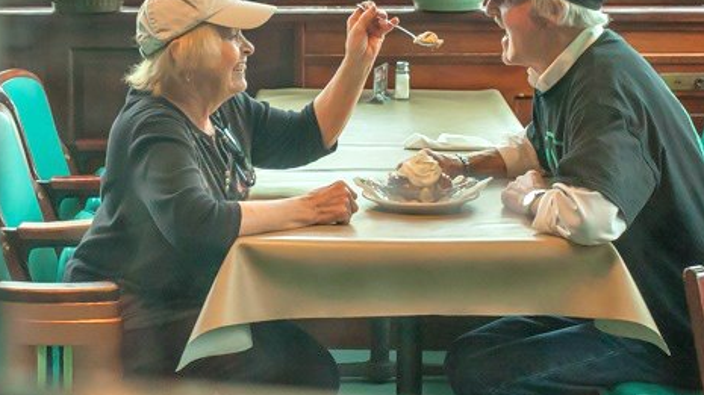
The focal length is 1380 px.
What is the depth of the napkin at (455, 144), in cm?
280.3
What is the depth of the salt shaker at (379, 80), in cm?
339.3
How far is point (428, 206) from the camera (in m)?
2.33
